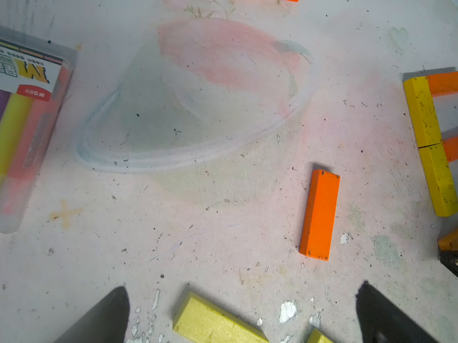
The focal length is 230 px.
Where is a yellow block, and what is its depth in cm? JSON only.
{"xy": [416, 86], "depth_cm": 31.4}
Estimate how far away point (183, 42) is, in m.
0.247
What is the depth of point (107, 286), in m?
0.202
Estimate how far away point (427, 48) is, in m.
0.350
